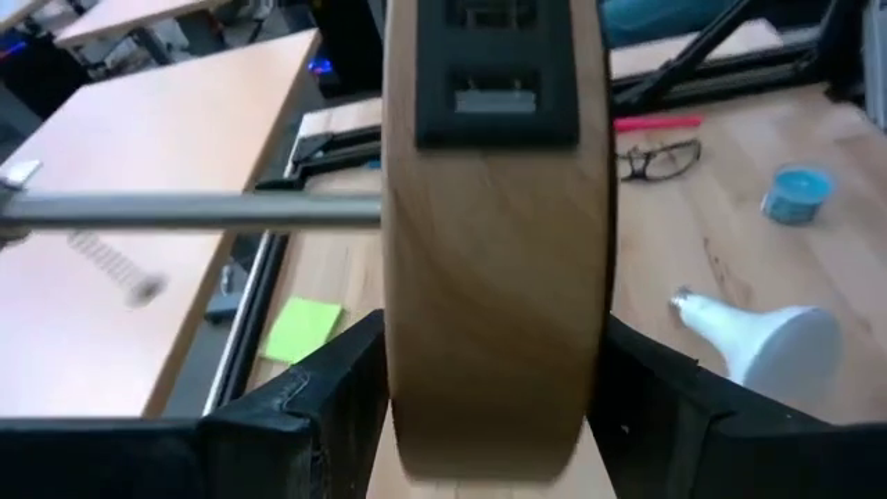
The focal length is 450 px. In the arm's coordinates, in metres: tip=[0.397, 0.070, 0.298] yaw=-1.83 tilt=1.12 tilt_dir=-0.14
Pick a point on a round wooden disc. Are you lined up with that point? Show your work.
Round wooden disc: pixel (498, 236)
Where the gripper would land if lowered vertically: (487, 332)
Gap right in the image ≈ 0.010 m
Gap up in the image ≈ -0.020 m (measured in the arm's xy plane; from this camera angle, the point appears above the landing spot)
Image right, in the arm's axes = (cos(yaw), sin(yaw)) = (cos(-1.83), sin(-1.83)) = (-0.256, -0.967)
Image up, in the arm's axes = (-sin(yaw), cos(yaw)) = (0.967, -0.256)
Move = gap right · image right + gap up · image up = 0.010 · (-0.256, -0.967) + (-0.020) · (0.967, -0.256) = (-0.022, -0.005) m
Target = tip + move = (0.397, 0.070) + (-0.022, -0.005) = (0.375, 0.065) m
Distance to move = √((-0.022)² + (-0.005)²) = 0.023 m
Lined up (within 0.02 m)? 0.023 ≥ 0.02, so no
